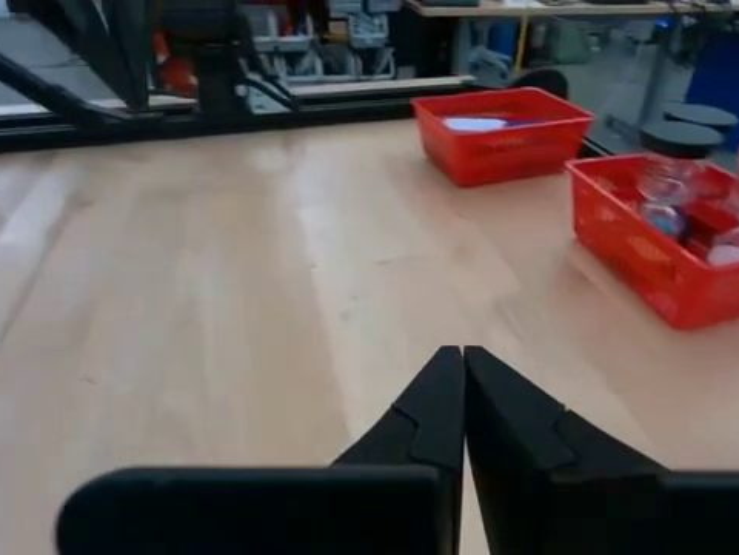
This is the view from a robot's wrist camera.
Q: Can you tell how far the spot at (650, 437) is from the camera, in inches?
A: 9.1 inches
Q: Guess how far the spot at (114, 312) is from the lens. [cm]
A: 33.6 centimetres
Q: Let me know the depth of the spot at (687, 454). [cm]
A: 22.3 centimetres
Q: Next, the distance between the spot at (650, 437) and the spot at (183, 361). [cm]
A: 25.3 centimetres
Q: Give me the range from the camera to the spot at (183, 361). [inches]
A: 11.6 inches
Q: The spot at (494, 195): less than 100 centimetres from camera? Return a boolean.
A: true
